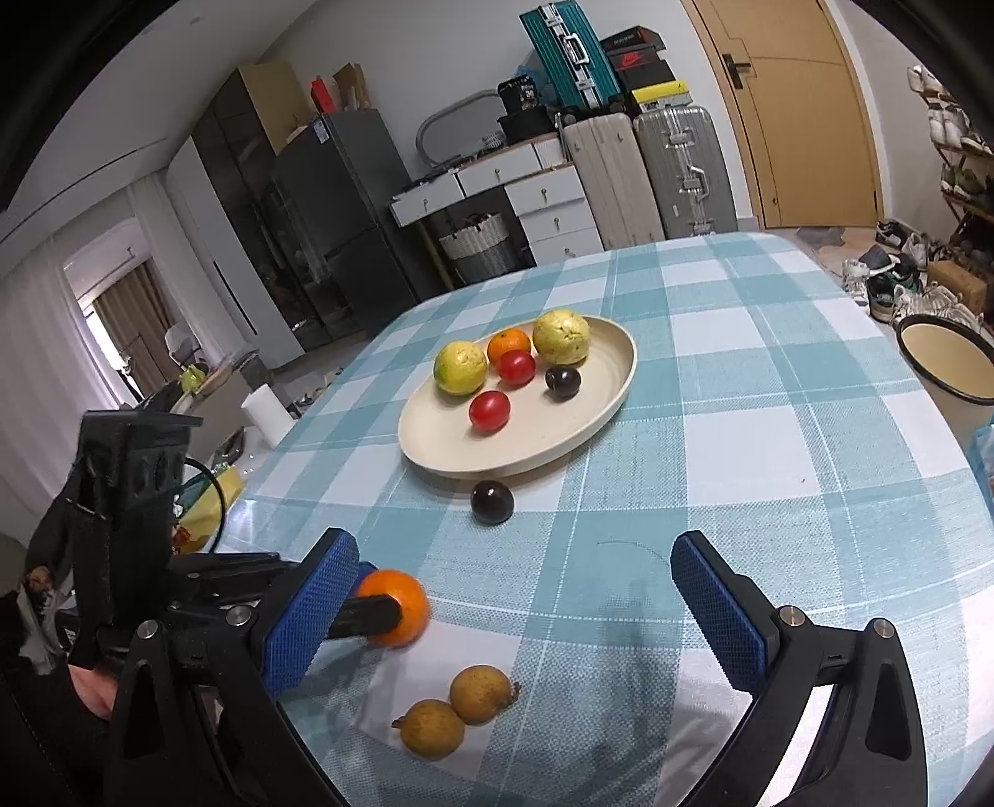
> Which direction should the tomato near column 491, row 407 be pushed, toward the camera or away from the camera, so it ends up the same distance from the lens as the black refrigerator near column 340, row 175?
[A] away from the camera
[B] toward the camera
A
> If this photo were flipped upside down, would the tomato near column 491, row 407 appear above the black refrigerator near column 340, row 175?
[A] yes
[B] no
A
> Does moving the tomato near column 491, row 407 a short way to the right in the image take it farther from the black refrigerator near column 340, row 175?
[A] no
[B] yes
B
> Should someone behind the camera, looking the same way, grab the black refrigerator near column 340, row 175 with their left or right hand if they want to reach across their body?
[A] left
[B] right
B
